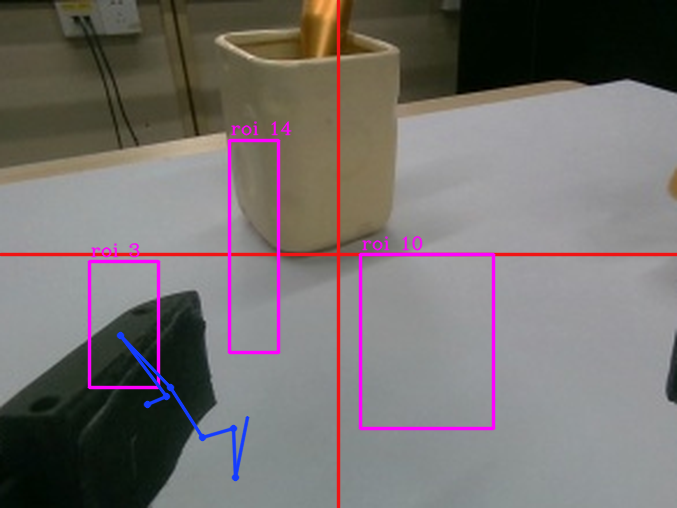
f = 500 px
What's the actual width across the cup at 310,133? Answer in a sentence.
To fit around the cup at 310,133, the fingers should spread 9.4 centimeters.

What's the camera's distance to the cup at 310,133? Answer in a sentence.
Measured from the camera, the cup at 310,133 is 24.9 centimeters away.

